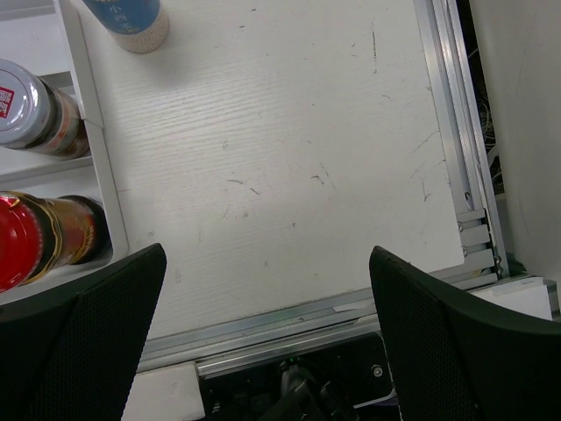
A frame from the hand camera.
The distance from the camera to the surface at (234, 103) is 35 cm.
The estimated depth of the surface at (296, 352) from the camera is 36 cm.
As the crow flies, the surface at (234, 103) to the surface at (296, 352) is 27 cm.
The distance separating the surface at (195, 294) and the surface at (167, 83) is roughly 22 cm.
The surface at (251, 27) sits 35 cm from the camera.
Along the camera's viewing axis, the surface at (167, 83) is 35 cm out.
The surface at (195, 294) sits 36 cm from the camera.
The picture puts the surface at (336, 151) at a depth of 37 cm.
